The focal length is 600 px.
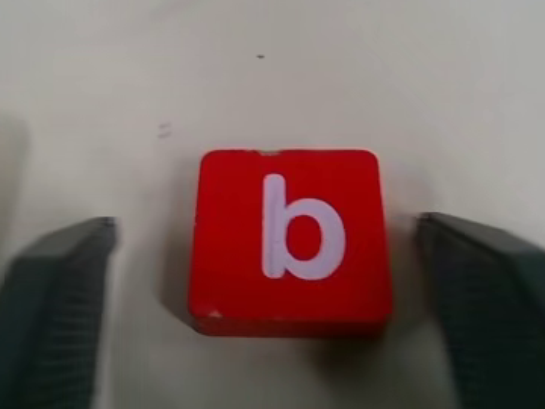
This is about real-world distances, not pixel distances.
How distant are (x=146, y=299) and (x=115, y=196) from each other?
22mm

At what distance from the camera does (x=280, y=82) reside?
0.123 metres

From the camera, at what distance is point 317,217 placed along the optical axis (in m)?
0.099

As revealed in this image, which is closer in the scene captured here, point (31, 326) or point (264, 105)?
point (31, 326)

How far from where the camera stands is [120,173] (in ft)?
0.369

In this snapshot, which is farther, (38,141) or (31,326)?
(38,141)

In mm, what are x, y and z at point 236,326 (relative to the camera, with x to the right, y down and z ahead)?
(-6, 19, 94)

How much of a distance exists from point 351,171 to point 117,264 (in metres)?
0.044

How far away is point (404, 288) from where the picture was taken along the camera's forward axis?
10.3 cm

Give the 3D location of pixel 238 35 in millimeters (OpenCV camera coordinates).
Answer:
(-8, -37, 131)

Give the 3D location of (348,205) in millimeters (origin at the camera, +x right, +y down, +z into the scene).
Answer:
(13, 0, 101)

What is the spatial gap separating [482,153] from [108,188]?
70mm

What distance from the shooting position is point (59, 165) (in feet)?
0.372

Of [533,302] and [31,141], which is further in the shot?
[31,141]

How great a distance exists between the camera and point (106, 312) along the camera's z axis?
98 millimetres

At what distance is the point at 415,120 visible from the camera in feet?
0.382

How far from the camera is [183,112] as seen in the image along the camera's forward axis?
4.73 inches

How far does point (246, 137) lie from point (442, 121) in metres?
0.038

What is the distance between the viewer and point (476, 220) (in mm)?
107

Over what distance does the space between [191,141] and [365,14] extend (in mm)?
50
